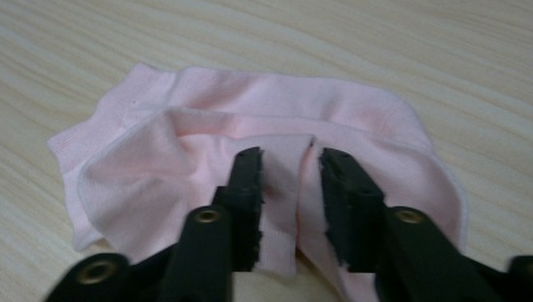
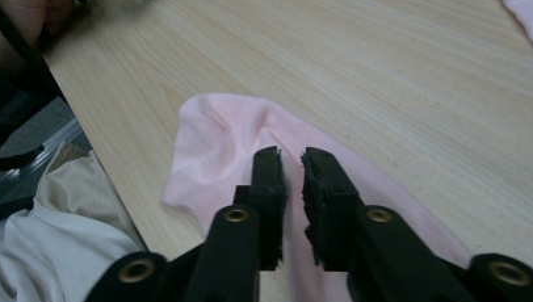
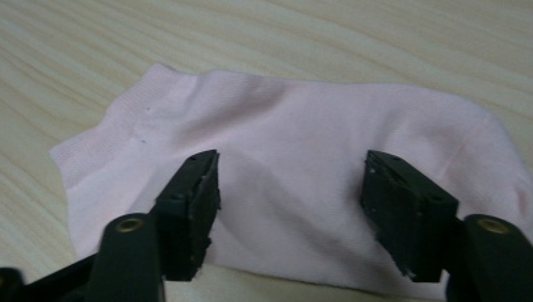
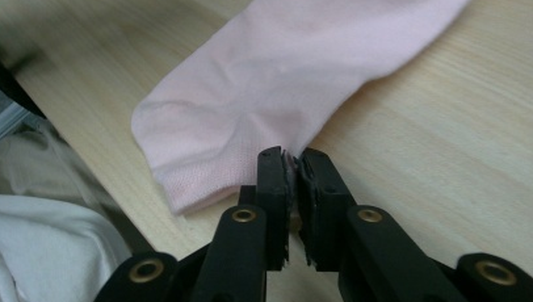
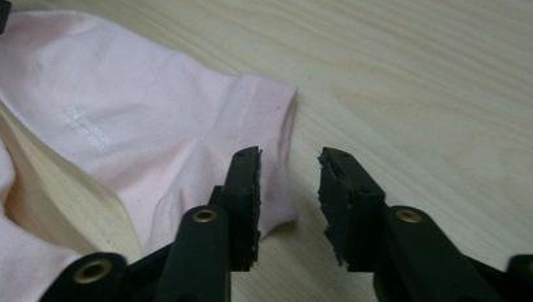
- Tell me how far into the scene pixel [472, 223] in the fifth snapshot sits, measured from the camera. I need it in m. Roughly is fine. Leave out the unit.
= 0.11
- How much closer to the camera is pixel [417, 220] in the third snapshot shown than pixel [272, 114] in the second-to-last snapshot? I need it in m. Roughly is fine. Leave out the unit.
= 0.04
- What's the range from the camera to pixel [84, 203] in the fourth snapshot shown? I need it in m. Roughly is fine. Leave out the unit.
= 0.20
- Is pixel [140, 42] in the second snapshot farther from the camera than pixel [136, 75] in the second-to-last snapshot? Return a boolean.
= True
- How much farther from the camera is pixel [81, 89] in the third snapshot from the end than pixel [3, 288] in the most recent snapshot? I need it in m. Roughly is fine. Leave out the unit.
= 0.06
